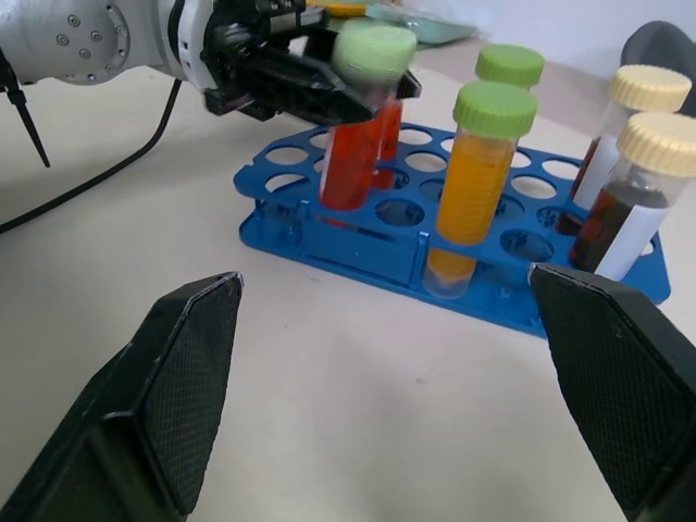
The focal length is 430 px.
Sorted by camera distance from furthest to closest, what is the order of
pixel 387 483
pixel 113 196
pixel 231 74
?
pixel 113 196
pixel 231 74
pixel 387 483

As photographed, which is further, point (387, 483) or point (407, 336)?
point (407, 336)

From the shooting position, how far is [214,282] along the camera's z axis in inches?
3.40

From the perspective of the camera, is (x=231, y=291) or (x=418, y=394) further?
(x=418, y=394)

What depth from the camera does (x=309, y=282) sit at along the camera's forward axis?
0.258m

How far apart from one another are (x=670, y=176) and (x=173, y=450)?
0.696ft

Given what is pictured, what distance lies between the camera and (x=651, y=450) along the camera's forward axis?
62mm

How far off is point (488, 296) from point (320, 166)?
0.133m

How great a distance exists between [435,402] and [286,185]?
15.4cm

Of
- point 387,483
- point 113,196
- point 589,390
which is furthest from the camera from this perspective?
point 113,196

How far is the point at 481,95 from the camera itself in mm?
193

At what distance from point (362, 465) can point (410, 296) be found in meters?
0.106

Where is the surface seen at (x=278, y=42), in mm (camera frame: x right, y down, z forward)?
(-33, -116, 229)

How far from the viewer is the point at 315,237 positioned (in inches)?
10.22

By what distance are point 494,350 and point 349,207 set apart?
0.112 m

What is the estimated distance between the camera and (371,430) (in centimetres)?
18.4

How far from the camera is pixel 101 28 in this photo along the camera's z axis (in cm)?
22.6

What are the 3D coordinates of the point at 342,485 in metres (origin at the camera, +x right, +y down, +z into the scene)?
(0.000, 0.088, 0.166)

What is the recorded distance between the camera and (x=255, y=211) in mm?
289

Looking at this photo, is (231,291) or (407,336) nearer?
(231,291)

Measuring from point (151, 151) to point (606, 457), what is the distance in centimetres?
37.0

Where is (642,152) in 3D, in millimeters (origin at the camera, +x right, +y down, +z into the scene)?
(123, -44, 175)

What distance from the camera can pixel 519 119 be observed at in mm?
186
